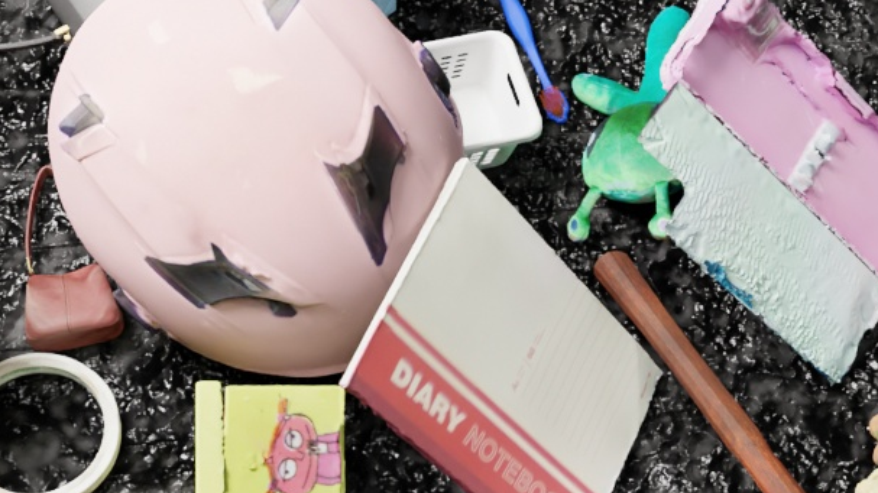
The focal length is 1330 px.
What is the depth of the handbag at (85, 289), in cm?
79.5
